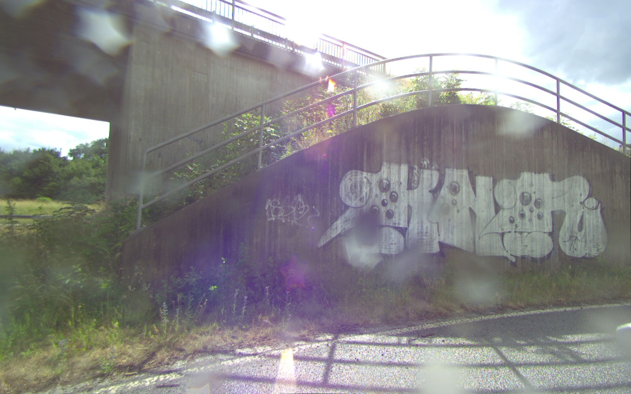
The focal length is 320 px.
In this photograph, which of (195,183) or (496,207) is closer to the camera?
(195,183)

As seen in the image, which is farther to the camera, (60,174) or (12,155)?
(12,155)

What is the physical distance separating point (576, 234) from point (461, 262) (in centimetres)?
320

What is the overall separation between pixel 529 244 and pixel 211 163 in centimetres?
737

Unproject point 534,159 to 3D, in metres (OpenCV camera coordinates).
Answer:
(5.17, -0.91, 7.70)

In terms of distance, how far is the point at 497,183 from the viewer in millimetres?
7452

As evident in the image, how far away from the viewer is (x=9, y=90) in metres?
12.2

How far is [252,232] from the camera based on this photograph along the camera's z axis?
5.56 m

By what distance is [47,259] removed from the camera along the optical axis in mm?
5189

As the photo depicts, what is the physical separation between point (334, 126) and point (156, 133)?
16.2 ft

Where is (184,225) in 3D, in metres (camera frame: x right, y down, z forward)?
(-2.11, 0.40, 5.10)

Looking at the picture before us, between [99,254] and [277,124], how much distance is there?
4989mm

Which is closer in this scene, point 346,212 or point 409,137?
point 346,212

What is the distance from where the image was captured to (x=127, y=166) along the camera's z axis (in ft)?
27.9

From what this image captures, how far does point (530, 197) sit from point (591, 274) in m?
1.93

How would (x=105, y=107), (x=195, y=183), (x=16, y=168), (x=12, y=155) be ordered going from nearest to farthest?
(x=195, y=183) < (x=105, y=107) < (x=16, y=168) < (x=12, y=155)

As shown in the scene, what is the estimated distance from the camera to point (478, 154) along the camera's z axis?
739 cm

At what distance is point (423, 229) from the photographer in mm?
6957

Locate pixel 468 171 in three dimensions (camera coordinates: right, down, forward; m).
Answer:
(3.38, -0.59, 7.27)

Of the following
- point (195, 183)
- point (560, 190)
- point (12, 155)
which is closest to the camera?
point (195, 183)

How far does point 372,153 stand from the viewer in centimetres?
659

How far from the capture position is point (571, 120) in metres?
7.82

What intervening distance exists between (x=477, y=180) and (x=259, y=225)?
5.04 metres
